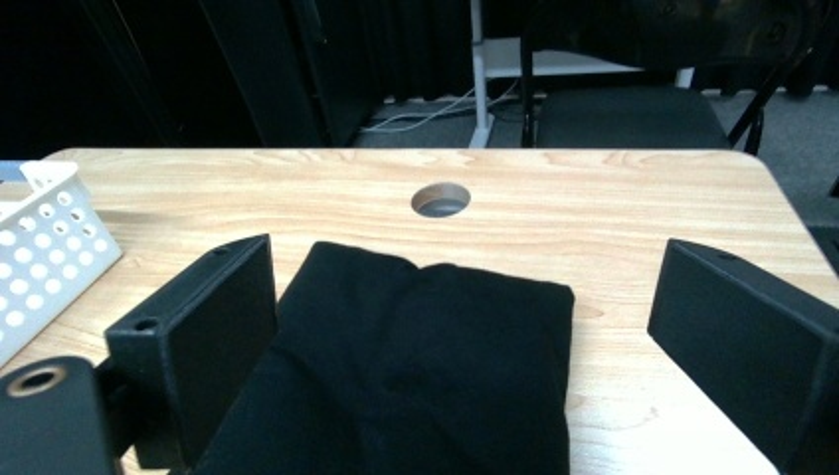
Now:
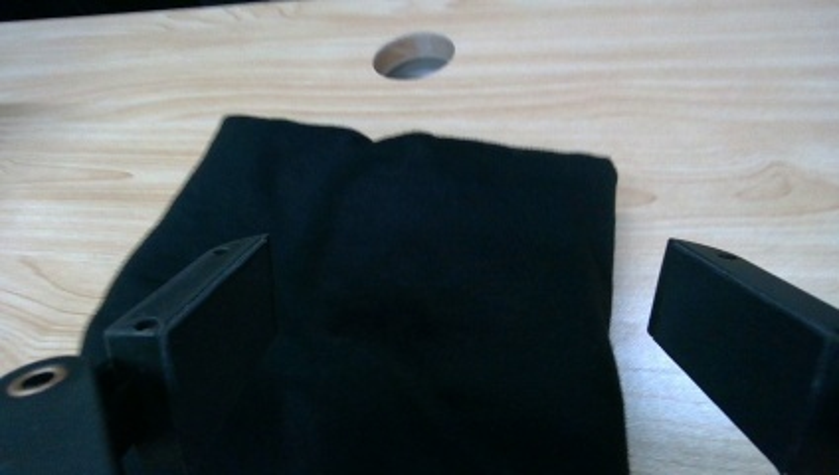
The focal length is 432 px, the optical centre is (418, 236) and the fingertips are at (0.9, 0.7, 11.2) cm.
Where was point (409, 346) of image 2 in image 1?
[439, 397]
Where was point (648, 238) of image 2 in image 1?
[595, 340]
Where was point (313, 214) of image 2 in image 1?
[379, 313]
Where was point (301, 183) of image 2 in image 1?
[371, 291]
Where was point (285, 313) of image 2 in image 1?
[360, 375]
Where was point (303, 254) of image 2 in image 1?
[372, 338]
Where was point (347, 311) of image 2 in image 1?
[400, 375]
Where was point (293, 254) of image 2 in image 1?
[366, 338]
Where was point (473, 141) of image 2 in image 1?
[482, 270]
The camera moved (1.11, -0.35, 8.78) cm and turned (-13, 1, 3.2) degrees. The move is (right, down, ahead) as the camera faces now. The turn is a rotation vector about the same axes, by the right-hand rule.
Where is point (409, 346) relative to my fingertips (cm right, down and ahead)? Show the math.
Match in image 1: (439, 397)
Lens distortion: small
With the camera's turn undone = (439, 397) rotated by (13, -1, -3.2) degrees = (436, 291)
Shift in y = 291 - 346 = -55 px
Pixels from centre = 291 - 236 = 55 px
Depth = (focal length * move down - pixels from centre * move ahead) / shift = (432 * (-0.35) - 55 * 8.78) / (-55) = (-151.2 - 482.9) / (-55) = -634.1 / (-55) = 11.5 cm
Right of the camera = (x - centre x) * depth / focal length = (409 - 418) * 11.5 / 432 = -0.2 cm
Down from the camera = (y - centre y) * depth / focal length = (346 - 236) * 11.5 / 432 = 2.9 cm
From the fingertips = (right, down, depth) - fingertips = (-0.2, 2.9, 11.5) - (0.9, 0.7, 11.2) = (-1.1, 2.2, 0.3) cm
Between the fingers? no
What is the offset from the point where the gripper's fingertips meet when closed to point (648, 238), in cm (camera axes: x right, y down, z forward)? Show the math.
Match in image 1: (595, 340)
Lens distortion: small
With the camera's turn undone = (595, 340) rotated by (13, -1, -3.2) degrees = (585, 230)
Shift in x = 585 - 648 = -63 px
Pixels from centre = 585 - 418 = 167 px
Depth = (focal length * move right - pixels from centre * move ahead) / shift = (432 * 1.11 - 167 * 8.78) / (-63) = (479.52 - 1466.26) / (-63) = -986.74 / (-63) = 15.7 cm
Right of the camera = (x - centre x) * depth / focal length = (648 - 418) * 15.7 / 432 = 8.4 cm
Down from the camera = (y - centre y) * depth / focal length = (238 - 236) * 15.7 / 432 = 0.1 cm
From the fingertips = (right, down, depth) - fingertips = (8.4, 0.1, 15.7) - (0.9, 0.7, 11.2) = (7.5, -0.6, 4.5) cm
Between the fingers? no
